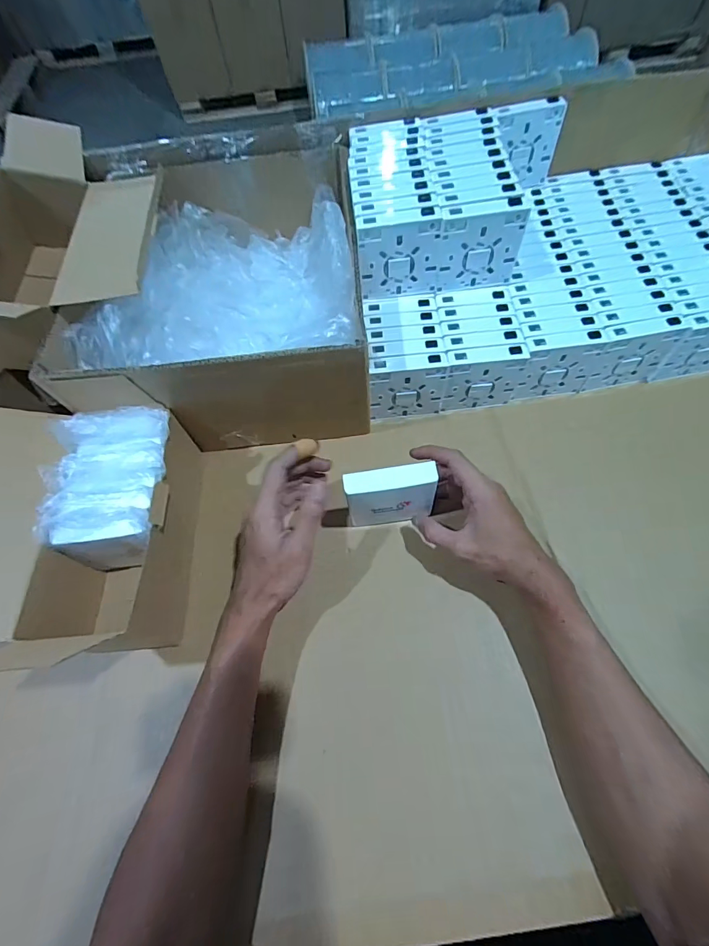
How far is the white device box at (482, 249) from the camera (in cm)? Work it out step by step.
Edge pixels: (442, 222), (528, 221)
Actual size ≈ 9.3 cm
Size in the image = √((528 − 442)² + (222 − 221)²) = 86 px
Focal length ≈ 400 px
Depth = focal length × actual size ÷ size in the image = 400 × 9.3 ÷ 86 = 43.3 cm
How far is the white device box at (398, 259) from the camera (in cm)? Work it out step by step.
Edge pixels: (397, 211), (397, 295)
Actual size ≈ 9.0 cm
Size in the image = 295 − 211 = 84 px
Depth = focal length × actual size ÷ size in the image = 400 × 9.0 ÷ 84 = 42.9 cm
